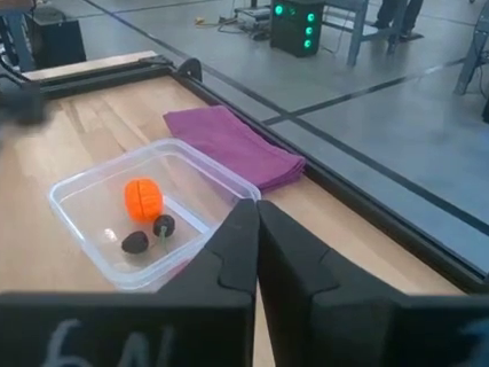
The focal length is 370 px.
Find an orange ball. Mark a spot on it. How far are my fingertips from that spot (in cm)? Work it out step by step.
Where the fingertips would meet: at (257, 220), depth ≈ 10.9 cm
Orange ball: at (143, 194), depth ≈ 41.5 cm
Forward = object depth - fingertip depth = 41.5 - 10.9 = 30.6 cm
Right of the fingertips ≈ -9.7 cm
Down from the fingertips ≈ 2.3 cm
Distance = sqrt(forward^2 + right^2 + down^2) = sqrt(30.6^2 + (-9.7)^2 + 2.3^2) = 32.2 cm
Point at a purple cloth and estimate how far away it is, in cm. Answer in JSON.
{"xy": [206, 127], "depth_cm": 60.0}
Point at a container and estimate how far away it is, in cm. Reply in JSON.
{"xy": [202, 188], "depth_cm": 47.7}
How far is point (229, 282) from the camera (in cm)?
6.1
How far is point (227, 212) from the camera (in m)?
0.45
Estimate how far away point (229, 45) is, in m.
3.80
